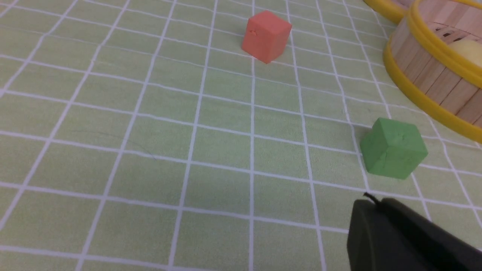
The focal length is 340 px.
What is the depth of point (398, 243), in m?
0.090
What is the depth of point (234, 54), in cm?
35.8
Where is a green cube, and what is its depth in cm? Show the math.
Position in the image: (392, 145)
Endpoints: (388, 176), (399, 121)
Span in the image = sqrt((399 - 388)^2 + (176 - 121)^2) = 56 px
True span ≈ 4.7 cm
Depth = focal length * true span / span in the image = 340 * 4.7 / 56 = 28.5 cm
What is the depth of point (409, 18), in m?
0.389
